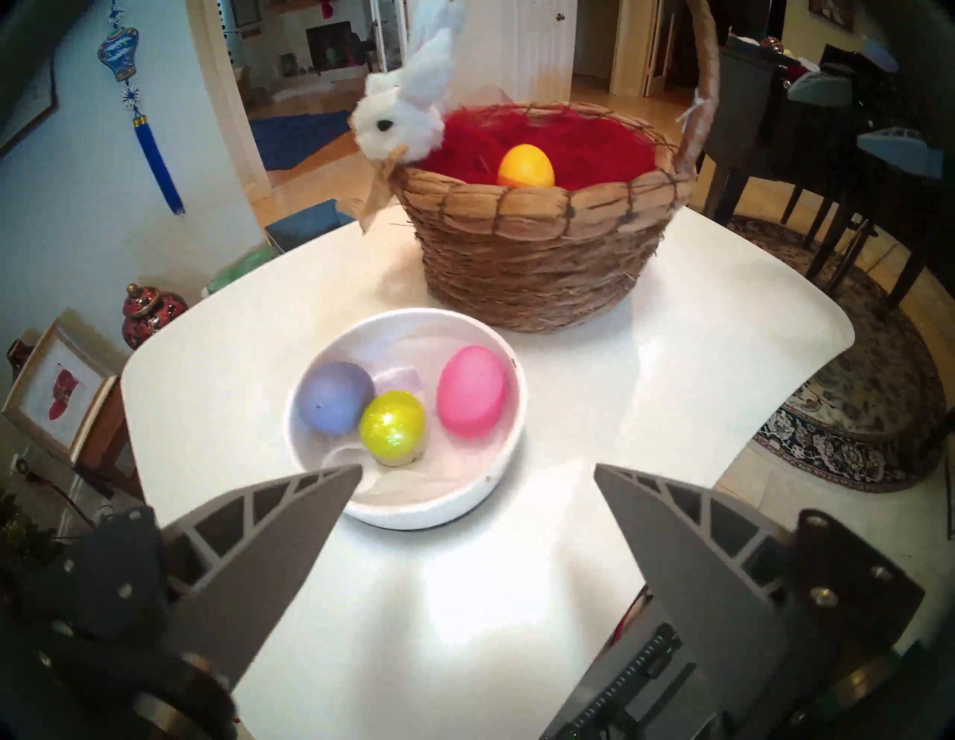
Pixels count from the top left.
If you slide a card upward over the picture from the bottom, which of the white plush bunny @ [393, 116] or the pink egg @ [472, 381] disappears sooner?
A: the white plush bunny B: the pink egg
B
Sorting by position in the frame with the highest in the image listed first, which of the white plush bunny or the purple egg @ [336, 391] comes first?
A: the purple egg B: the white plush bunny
B
